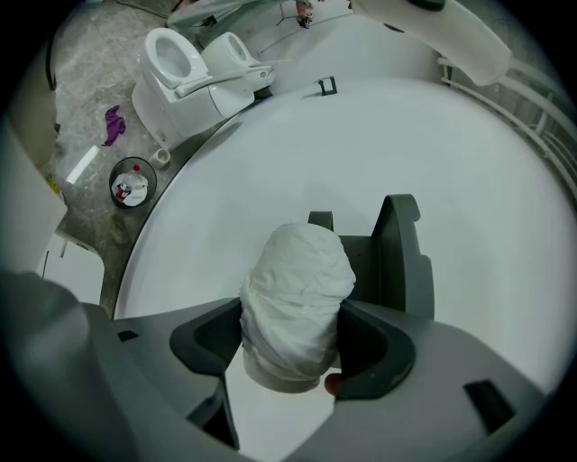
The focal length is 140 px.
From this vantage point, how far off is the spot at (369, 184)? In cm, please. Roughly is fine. Approximately 22 centimeters
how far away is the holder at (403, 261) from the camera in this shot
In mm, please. Approximately 80 millimeters
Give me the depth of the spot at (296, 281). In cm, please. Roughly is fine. Approximately 7 centimeters
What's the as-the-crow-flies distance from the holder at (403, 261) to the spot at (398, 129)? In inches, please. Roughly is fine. Approximately 17 inches
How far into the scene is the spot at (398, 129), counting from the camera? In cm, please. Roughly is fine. Approximately 27 centimeters
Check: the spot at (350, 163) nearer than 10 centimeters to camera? Nope
